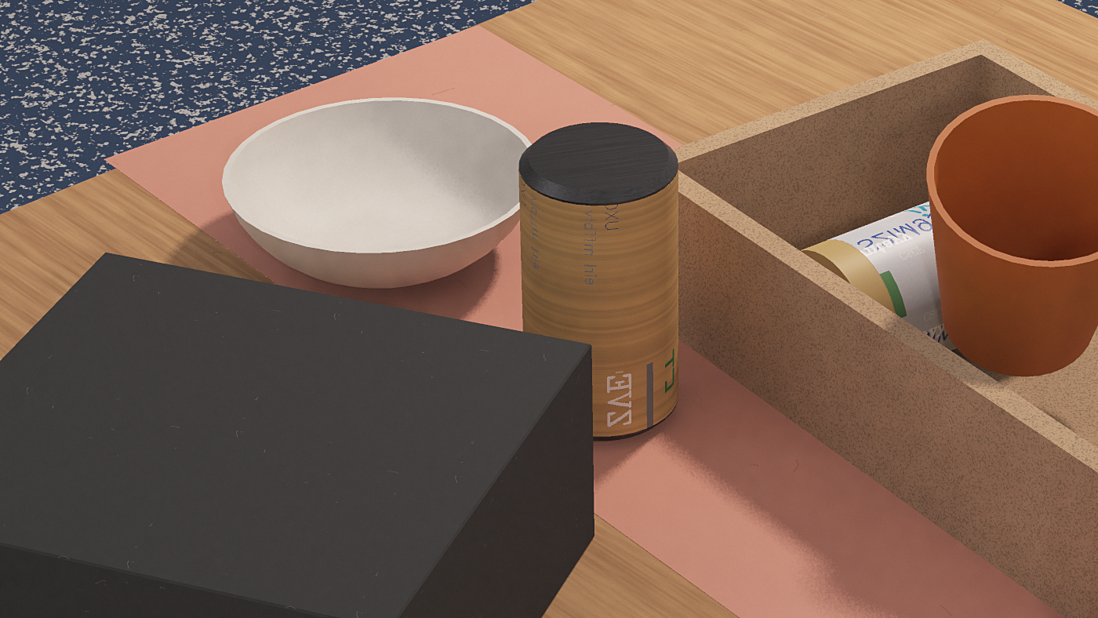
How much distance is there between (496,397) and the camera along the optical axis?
4.346 feet

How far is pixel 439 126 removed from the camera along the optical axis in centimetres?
164.0

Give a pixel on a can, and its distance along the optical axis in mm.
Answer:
[605, 263], 1414 mm

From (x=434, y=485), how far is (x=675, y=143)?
0.45 m

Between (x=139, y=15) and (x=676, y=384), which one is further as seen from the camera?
(x=139, y=15)

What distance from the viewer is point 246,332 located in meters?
1.37

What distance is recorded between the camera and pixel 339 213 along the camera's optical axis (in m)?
1.63

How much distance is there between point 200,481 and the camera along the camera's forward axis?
128.0 centimetres

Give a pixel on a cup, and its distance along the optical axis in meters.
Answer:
(1021, 209), 1.457 meters

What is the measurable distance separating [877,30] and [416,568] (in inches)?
25.29

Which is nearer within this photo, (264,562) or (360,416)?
(264,562)

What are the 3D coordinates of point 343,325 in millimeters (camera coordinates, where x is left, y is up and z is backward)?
(82, -7, -1371)

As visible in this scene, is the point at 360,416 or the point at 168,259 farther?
the point at 168,259

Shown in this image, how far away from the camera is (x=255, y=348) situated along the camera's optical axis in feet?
4.46

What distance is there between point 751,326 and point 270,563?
1.045 ft

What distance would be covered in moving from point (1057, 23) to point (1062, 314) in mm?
424

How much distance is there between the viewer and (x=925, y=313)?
1465mm

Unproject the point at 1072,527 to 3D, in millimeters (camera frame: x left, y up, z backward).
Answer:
(-201, -84, -1329)

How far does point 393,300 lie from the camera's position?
1.57 m
